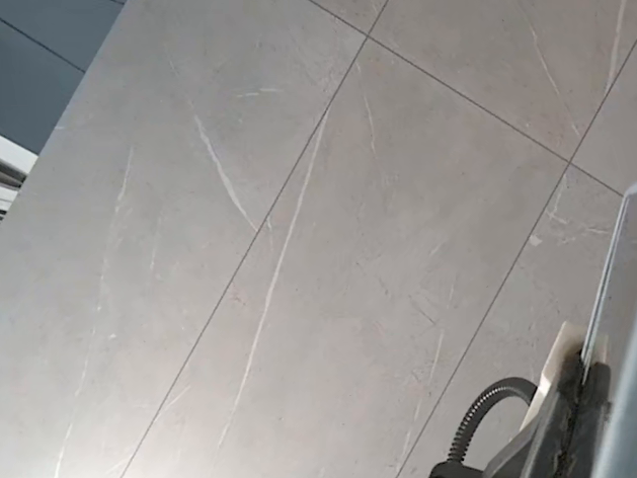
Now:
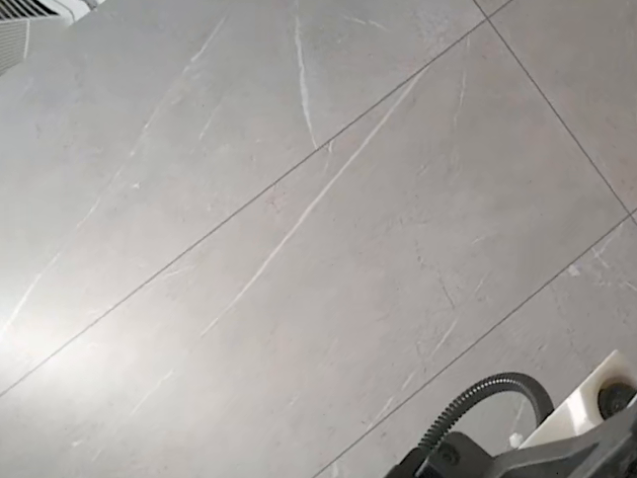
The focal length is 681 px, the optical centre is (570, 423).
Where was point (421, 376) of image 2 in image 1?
[429, 401]
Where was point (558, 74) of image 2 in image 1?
[452, 58]
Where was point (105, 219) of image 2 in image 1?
[98, 377]
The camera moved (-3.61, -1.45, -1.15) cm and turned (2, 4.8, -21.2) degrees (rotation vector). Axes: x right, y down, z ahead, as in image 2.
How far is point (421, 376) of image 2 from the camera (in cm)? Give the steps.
In image 1: (429, 401)
Lens distortion: small
Corrected for the turn = (429, 401) rotated by (-2, -4.8, 21.2) degrees = (384, 363)
Disparity in x = 384 − 421 = -37 px
Pixels from centre = 384 − 570 = -186 px
Depth = (focal length × move right − pixels from centre × move ahead) / disparity = (681 × (-3.61) − (-186) × (-1.15)) / (-37) = (-2458.41 − 213.9) / (-37) = -2672.31 / (-37) = 72.2 cm
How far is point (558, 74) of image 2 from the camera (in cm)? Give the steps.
In image 1: (452, 58)
Lens distortion: small, but non-square pixels can throw off triangulation
Depth by eye ≈ 74.4 cm
